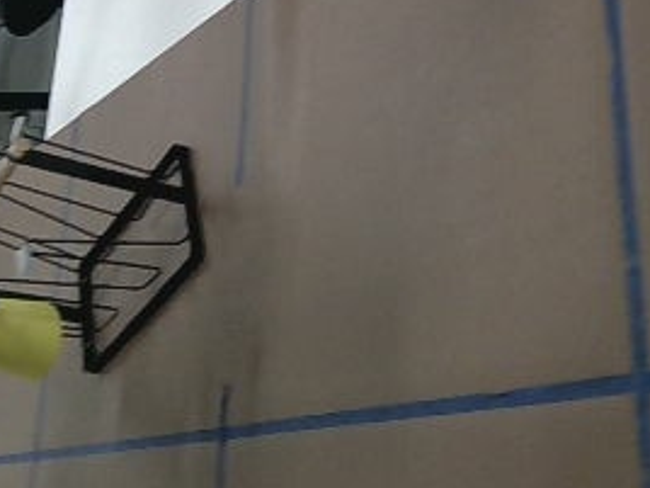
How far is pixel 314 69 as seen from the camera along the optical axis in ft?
2.902

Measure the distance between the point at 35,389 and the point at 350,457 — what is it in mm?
606

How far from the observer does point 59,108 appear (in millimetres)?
1718

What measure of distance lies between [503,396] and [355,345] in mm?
145

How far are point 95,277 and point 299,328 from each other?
1.308ft

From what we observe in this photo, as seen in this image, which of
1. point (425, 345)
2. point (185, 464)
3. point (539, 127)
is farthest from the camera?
point (185, 464)

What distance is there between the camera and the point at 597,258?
608mm

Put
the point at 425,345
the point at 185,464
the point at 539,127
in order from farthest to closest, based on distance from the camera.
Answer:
the point at 185,464 → the point at 425,345 → the point at 539,127

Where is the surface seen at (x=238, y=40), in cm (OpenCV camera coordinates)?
(-7.7, -18.4, 100.4)

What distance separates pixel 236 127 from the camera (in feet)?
3.197

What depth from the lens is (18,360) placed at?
100.4cm

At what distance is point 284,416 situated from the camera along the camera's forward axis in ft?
2.699

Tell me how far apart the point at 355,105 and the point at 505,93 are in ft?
0.520

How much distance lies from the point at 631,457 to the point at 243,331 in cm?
38.7

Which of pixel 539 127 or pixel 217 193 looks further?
pixel 217 193

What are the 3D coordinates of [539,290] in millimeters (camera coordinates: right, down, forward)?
(115, 24, 638)

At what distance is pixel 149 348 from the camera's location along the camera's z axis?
3.374 feet

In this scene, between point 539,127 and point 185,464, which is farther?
point 185,464

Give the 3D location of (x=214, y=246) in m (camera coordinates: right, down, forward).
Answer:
(-0.095, 0.002, 0.964)

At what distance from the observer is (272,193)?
2.950ft

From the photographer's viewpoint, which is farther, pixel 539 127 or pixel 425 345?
pixel 425 345

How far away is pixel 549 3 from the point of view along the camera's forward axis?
2.221 ft

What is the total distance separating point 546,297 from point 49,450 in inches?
27.82
